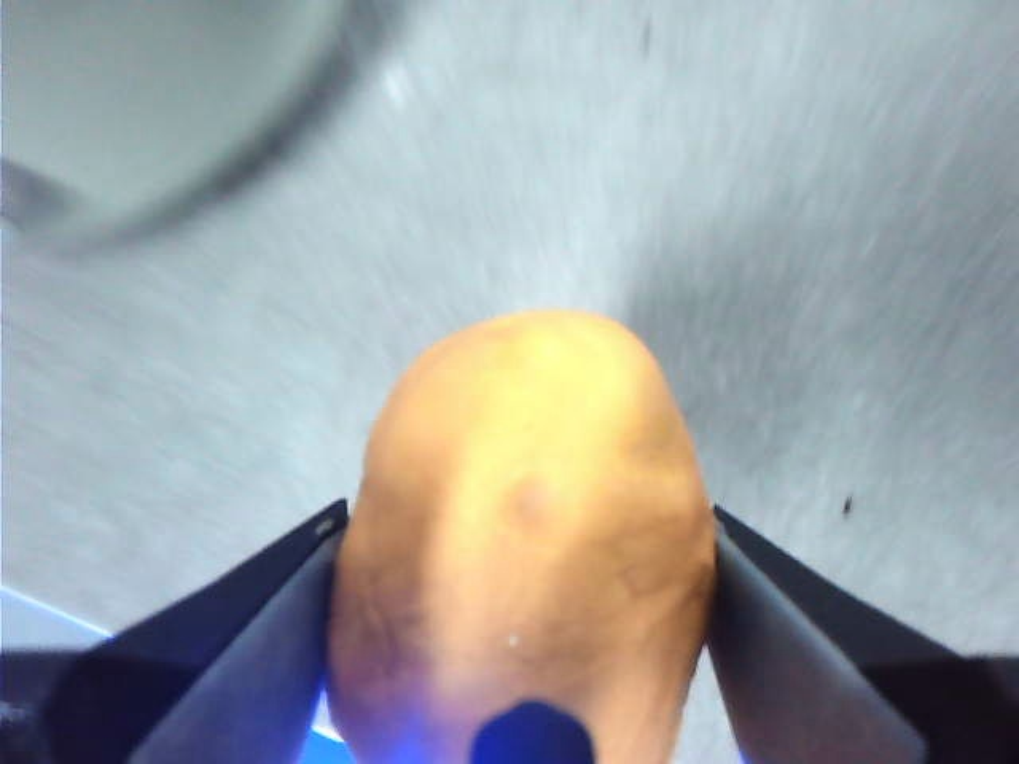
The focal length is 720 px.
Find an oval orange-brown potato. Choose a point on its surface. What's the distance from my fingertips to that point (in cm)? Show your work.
Where the fingertips would meet: at (521, 518), depth ≈ 13.4 cm
Oval orange-brown potato: at (526, 557), depth ≈ 8.6 cm
Forward = object depth − fingertip depth = 8.6 − 13.4 = -4.8 cm
Right of the fingertips ≈ 0.1 cm
Down from the fingertips ≈ -0.4 cm
Distance = √(forward² + right² + down²) = √((-4.8)² + 0.1² + (-0.4)²) = 4.8 cm
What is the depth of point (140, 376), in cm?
26.2
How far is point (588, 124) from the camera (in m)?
0.248
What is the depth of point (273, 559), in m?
0.102
